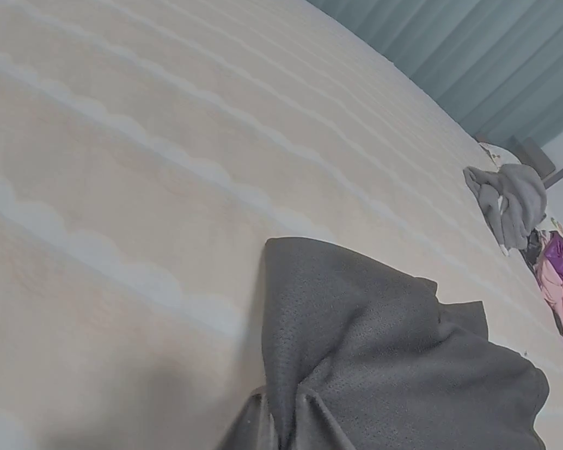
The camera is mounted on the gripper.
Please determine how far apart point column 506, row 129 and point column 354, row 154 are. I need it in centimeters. 177.6 centimeters
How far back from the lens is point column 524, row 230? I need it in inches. 16.0 inches
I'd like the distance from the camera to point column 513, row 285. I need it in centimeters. 36.9 centimeters
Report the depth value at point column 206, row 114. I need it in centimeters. 19.4 centimeters
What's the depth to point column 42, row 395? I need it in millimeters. 66 millimeters
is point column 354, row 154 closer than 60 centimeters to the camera yes
